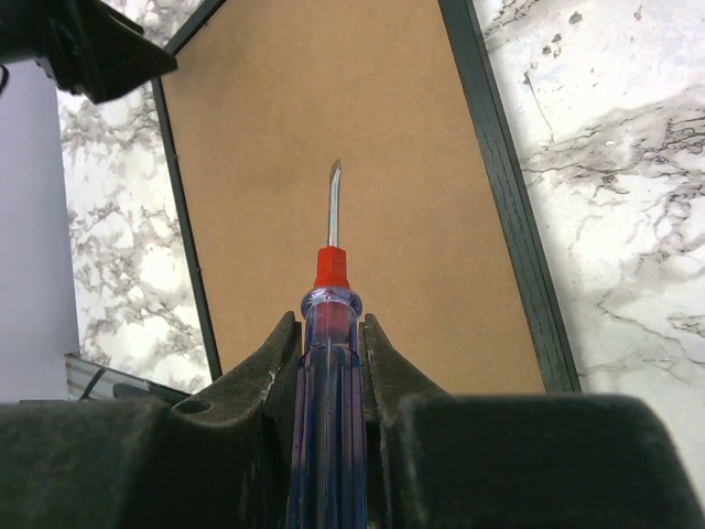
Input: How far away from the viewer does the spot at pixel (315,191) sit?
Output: Roughly 33.4 cm
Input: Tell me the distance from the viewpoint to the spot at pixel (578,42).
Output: Roughly 22.4 cm
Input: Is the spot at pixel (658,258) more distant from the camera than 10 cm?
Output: Yes
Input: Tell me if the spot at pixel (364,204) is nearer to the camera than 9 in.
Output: No
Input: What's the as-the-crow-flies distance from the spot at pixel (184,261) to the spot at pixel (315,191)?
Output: Roughly 21.8 cm
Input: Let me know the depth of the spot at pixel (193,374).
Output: Roughly 48.3 cm
